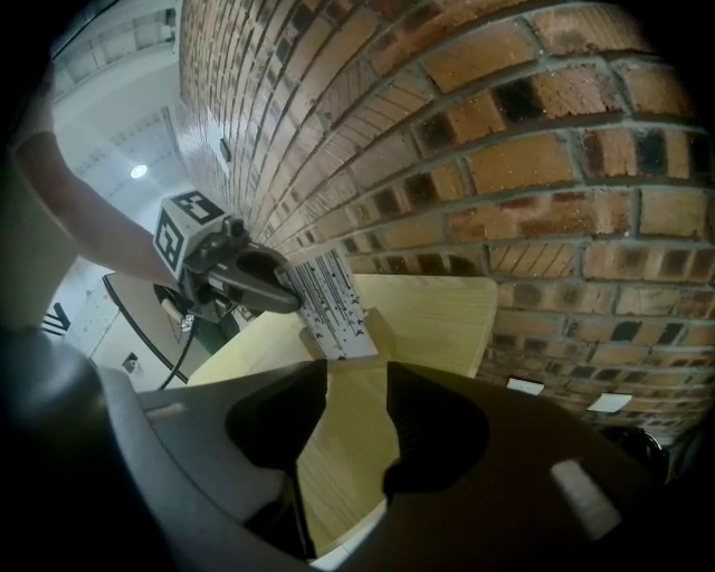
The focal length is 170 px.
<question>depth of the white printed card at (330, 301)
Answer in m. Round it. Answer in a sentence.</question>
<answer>The depth of the white printed card at (330, 301) is 0.18 meters.</answer>
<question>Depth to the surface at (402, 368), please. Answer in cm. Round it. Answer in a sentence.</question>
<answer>Looking through the camera, the surface at (402, 368) is about 8 centimeters away.</answer>
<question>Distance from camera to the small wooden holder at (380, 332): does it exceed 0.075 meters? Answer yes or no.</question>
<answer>Yes.</answer>
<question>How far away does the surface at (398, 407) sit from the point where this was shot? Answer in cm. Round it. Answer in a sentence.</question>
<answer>Relative to the camera, the surface at (398, 407) sits at a depth of 8 centimeters.</answer>
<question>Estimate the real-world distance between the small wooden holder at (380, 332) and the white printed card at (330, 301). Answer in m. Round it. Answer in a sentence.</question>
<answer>The small wooden holder at (380, 332) and the white printed card at (330, 301) sit about 0.07 meters from each other.</answer>
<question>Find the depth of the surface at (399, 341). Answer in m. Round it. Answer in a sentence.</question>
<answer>The camera sees the surface at (399, 341) at a depth of 0.20 meters.</answer>
